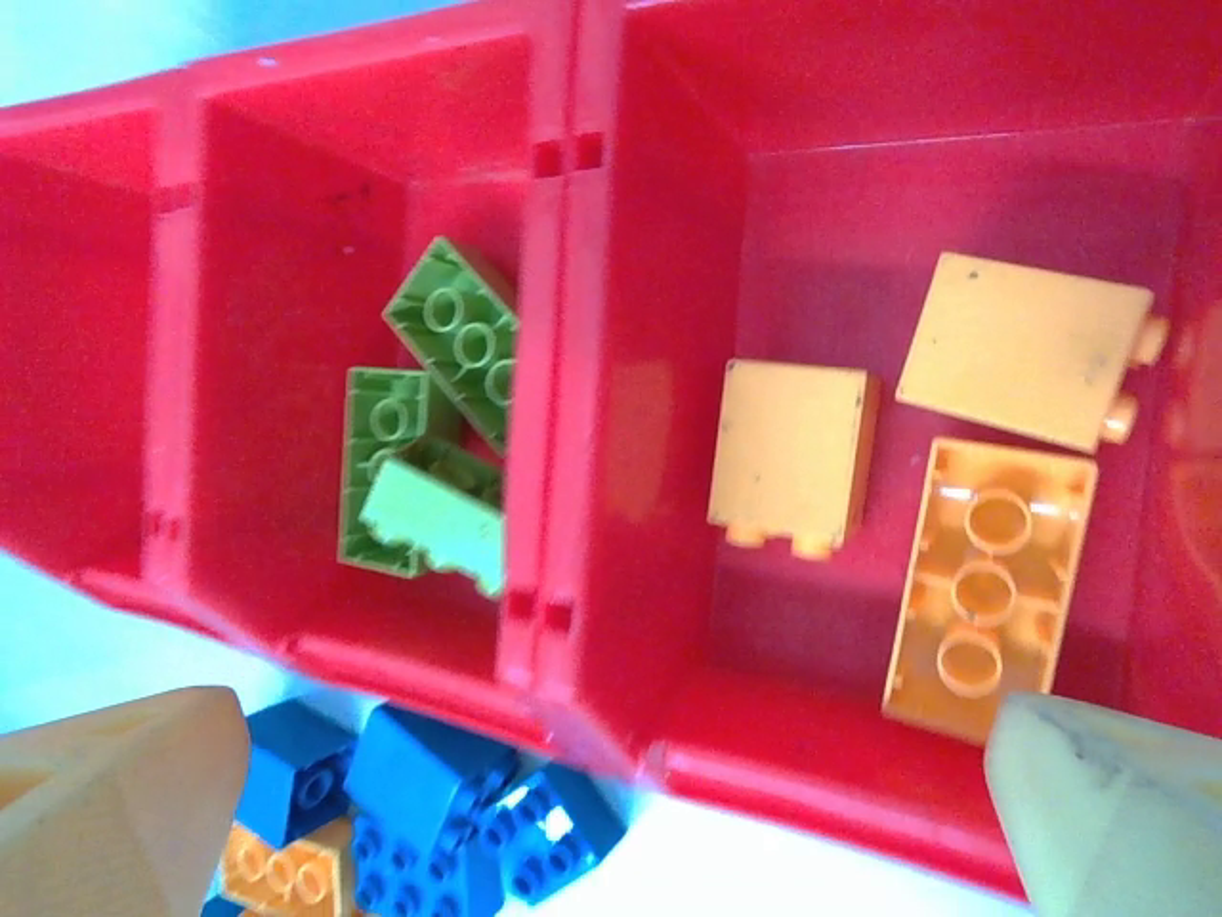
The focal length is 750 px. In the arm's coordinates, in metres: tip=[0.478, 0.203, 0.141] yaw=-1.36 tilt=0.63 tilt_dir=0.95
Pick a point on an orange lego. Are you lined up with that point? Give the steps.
Orange lego: pixel (1003, 511)
Spot straight below the gripper: (813, 580)
Error right in the image ≈ 0.045 m
Error up in the image ≈ 0.022 m
Image right, in the arm's axes = (cos(yaw), sin(yaw)) = (cos(-1.36), sin(-1.36)) = (0.209, -0.978)
Image up, in the arm's axes = (-sin(yaw), cos(yaw)) = (0.978, 0.209)
Move = error right * image right + error up * image up = 0.045 * (0.209, -0.978) + 0.022 * (0.978, 0.209) = (0.031, -0.039) m
Goal = tip + move = (0.478, 0.203) + (0.031, -0.039) = (0.509, 0.164) m
Length of the move = sqrt(0.031^2 + (-0.039)^2) = 0.050 m
Lined up (within 0.02 m)? 0.050 >= 0.02, so no
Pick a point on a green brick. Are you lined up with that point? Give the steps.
Green brick: pixel (434, 497)
Spot straight below the gripper: (813, 580)
Error right in the image ≈ -0.089 m
Error up in the image ≈ 0.023 m
Image right, in the arm's axes = (cos(yaw), sin(yaw)) = (cos(-1.36), sin(-1.36)) = (0.209, -0.978)
Image up, in the arm's axes = (-sin(yaw), cos(yaw)) = (0.978, 0.209)
Move = error right * image right + error up * image up = -0.089 * (0.209, -0.978) + 0.023 * (0.978, 0.209) = (0.004, 0.092) m
Goal = tip + move = (0.478, 0.203) + (0.004, 0.092) = (0.482, 0.295) m
Length of the move = sqrt(0.004^2 + 0.092^2) = 0.092 m
Lined up (within 0.02 m)? 0.092 >= 0.02, so no
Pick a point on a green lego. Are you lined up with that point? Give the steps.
Green lego: pixel (447, 314)
Spot straight below the gripper: (813, 580)
Error right in the image ≈ -0.108 m
Error up in the image ≈ 0.077 m
Image right, in the arm's axes = (cos(yaw), sin(yaw)) = (cos(-1.36), sin(-1.36)) = (0.209, -0.978)
Image up, in the arm's axes = (-sin(yaw), cos(yaw)) = (0.978, 0.209)
Move = error right * image right + error up * image up = -0.108 * (0.209, -0.978) + 0.077 * (0.978, 0.209) = (0.053, 0.122) m
Goal = tip + move = (0.478, 0.203) + (0.053, 0.122) = (0.531, 0.325) m
Length of the move = sqrt(0.053^2 + 0.122^2) = 0.133 m
Lined up (within 0.02 m)? 0.133 >= 0.02, so no
